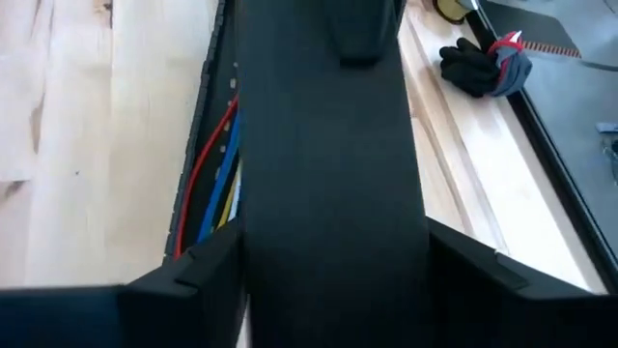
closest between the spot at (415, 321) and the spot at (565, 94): spot at (415, 321)
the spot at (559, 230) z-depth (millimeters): 404
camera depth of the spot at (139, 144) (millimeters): 258
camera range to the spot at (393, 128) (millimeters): 93
